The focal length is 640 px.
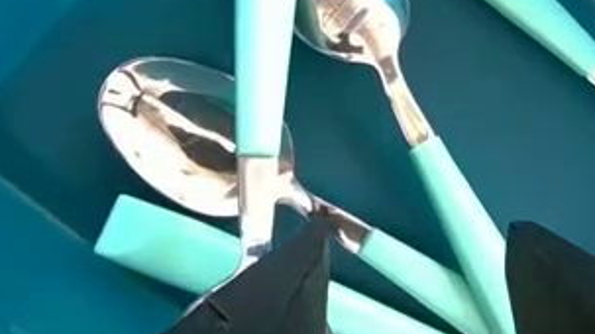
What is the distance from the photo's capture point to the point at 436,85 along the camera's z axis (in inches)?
8.03

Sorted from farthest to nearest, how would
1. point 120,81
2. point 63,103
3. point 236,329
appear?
point 63,103
point 120,81
point 236,329

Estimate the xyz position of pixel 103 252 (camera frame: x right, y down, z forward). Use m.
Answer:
(-0.052, 0.023, 0.182)

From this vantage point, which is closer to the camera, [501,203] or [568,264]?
[568,264]

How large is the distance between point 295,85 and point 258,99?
0.044 meters

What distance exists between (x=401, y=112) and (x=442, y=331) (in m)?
0.073

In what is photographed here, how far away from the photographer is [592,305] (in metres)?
0.073

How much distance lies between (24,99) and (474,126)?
0.444 ft

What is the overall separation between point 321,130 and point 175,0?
5.7 centimetres

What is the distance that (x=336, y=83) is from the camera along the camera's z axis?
0.200 m

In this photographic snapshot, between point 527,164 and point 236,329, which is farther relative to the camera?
point 527,164

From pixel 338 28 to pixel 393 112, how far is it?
1.18 inches

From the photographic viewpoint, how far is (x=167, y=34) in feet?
0.631

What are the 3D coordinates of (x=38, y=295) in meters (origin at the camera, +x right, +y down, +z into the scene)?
(-0.060, 0.030, 0.158)

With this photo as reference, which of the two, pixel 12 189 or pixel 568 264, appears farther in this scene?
pixel 12 189

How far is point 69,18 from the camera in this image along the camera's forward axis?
188 mm

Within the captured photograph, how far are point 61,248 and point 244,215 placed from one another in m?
0.067

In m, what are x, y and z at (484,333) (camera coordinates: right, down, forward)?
(0.059, 0.052, 0.198)

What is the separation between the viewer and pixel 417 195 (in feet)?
0.673

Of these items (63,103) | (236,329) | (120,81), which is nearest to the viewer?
(236,329)

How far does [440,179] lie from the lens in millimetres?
189

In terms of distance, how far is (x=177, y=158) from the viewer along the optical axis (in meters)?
0.173

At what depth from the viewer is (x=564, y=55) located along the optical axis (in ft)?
0.655
